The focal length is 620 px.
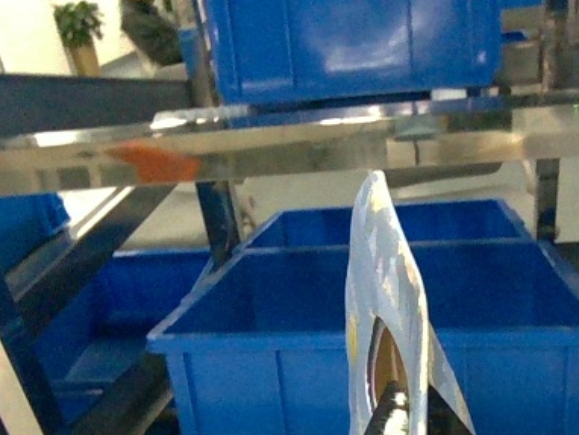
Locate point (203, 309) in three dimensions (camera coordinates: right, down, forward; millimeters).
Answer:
(-105, 116, 769)

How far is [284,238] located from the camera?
1220 millimetres

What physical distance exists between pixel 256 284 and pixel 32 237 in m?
0.319

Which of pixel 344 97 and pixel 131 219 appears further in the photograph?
pixel 131 219

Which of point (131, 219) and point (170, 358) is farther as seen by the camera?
point (131, 219)

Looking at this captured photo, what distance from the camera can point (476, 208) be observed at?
3.700 feet

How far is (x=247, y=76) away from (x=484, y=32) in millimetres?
270

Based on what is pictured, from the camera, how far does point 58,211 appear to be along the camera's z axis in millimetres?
909

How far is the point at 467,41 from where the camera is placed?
0.671 meters

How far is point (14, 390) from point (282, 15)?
0.479 m

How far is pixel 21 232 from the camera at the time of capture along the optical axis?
84.2 cm

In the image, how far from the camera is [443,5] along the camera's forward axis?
2.183 feet

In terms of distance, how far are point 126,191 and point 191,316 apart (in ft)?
1.015

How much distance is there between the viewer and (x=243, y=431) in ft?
2.118

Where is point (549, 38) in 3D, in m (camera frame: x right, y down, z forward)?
(0.432, -0.298, 0.998)

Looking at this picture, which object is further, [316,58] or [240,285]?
[240,285]

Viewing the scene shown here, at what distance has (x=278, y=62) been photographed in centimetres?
71.5

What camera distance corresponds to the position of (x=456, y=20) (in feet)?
2.187

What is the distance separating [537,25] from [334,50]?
529mm

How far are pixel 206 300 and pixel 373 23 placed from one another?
0.390 m

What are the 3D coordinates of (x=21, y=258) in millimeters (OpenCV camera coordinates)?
(-347, 55, 834)
